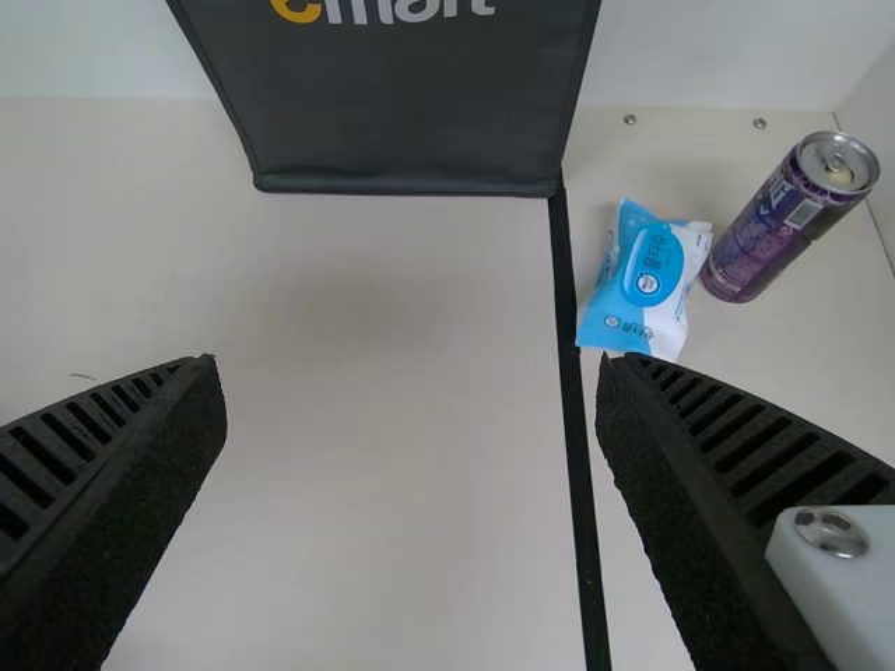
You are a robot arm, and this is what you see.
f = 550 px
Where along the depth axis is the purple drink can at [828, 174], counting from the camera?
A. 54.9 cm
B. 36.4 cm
B. 36.4 cm
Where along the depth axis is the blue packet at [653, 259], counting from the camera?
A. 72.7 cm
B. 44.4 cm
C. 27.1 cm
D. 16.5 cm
B. 44.4 cm
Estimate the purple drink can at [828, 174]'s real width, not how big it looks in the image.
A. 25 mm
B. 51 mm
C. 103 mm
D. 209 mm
B. 51 mm
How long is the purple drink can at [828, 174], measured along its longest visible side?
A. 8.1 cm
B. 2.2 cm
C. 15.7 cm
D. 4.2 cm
C. 15.7 cm
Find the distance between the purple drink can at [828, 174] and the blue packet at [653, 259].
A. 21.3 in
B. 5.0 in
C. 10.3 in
B. 5.0 in
